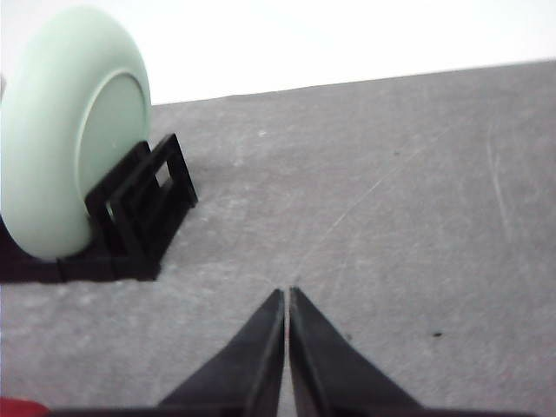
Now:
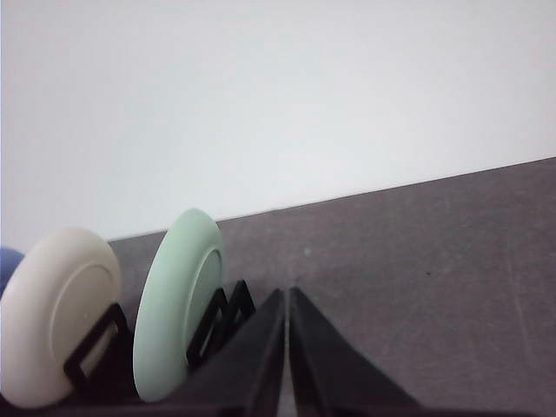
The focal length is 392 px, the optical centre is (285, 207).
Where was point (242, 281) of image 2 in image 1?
[172, 135]
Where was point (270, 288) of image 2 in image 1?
[213, 166]
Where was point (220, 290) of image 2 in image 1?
[143, 143]
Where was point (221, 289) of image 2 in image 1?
[144, 142]
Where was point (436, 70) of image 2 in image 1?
out of view
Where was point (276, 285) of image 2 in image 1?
[220, 163]
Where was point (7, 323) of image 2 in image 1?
out of view
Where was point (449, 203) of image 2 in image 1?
[428, 94]
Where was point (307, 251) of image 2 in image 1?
[261, 133]
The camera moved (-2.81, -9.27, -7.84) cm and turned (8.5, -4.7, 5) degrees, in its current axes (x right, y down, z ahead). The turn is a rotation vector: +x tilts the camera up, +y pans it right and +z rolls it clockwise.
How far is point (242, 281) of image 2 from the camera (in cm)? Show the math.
Match in image 1: (172, 135)
Lens distortion: small
With the camera's turn undone = (172, 135) rotated by (-8.5, 4.7, -5) degrees = (204, 203)
Shift in y = 203 - 281 = -78 px
Pixels from centre = 203 - 207 = -4 px
Depth = (focal length * move down - pixels from centre * move ahead) / shift = (392 * (-9.27) - (-4) * (-7.84)) / (-78) = (-3633.84 - 31.36) / (-78) = -3665.2 / (-78) = 47.0 cm
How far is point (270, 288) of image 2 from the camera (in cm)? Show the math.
Match in image 1: (213, 166)
Lens distortion: small
With the camera's turn undone = (213, 166) rotated by (-8.5, 4.7, -5) degrees = (245, 229)
Shift in y = 229 - 288 = -59 px
Pixels from centre = 229 - 207 = 22 px
Depth = (focal length * move down - pixels from centre * move ahead) / shift = (392 * (-9.27) - 22 * (-7.84)) / (-59) = (-3633.84 - (-172.48)) / (-59) = -3461.36 / (-59) = 58.7 cm
